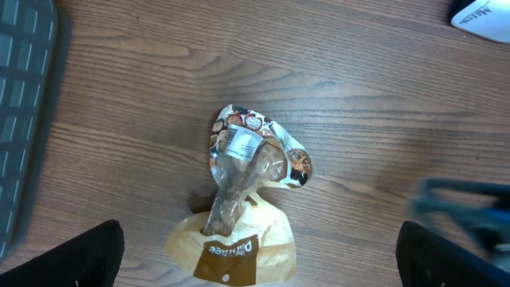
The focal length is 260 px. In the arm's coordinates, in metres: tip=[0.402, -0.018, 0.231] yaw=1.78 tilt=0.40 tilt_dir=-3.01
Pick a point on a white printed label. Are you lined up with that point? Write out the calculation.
White printed label: pixel (245, 139)
Going straight down, the gripper lands at: (249, 165)
Error right in the image ≈ -0.006 m
Error up in the image ≈ 0.027 m
Image right, in the arm's axes = (cos(yaw), sin(yaw)) = (cos(1.78), sin(1.78)) = (-0.208, 0.978)
Image up, in the arm's axes = (-sin(yaw), cos(yaw)) = (-0.978, -0.208)
Move = error right · image right + error up · image up = -0.006 · (-0.208, 0.978) + 0.027 · (-0.978, -0.208) = (-0.025, -0.011) m
Target = tip + move = (0.402, -0.018) + (-0.025, -0.011) = (0.377, -0.029) m
Distance to move = √((-0.025)² + (-0.011)²) = 0.027 m
Lined up (within 0.02 m)? 0.027 ≥ 0.02, so no
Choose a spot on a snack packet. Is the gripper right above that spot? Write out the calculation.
Snack packet: pixel (229, 244)
Going straight down, the gripper lands at: (249, 165)
Error right in the image ≈ -0.022 m
Error up in the image ≈ -0.089 m
Image right, in the arm's axes = (cos(yaw), sin(yaw)) = (cos(1.78), sin(1.78)) = (-0.208, 0.978)
Image up, in the arm's axes = (-sin(yaw), cos(yaw)) = (-0.978, -0.208)
Move = error right · image right + error up · image up = -0.022 · (-0.208, 0.978) + (-0.089) · (-0.978, -0.208) = (0.092, -0.003) m
Target = tip + move = (0.402, -0.018) + (0.092, -0.003) = (0.494, -0.021) m
Distance to move = √(0.092² + (-0.003)²) = 0.092 m
Lined up (within 0.02 m)? 0.092 ≥ 0.02, so no
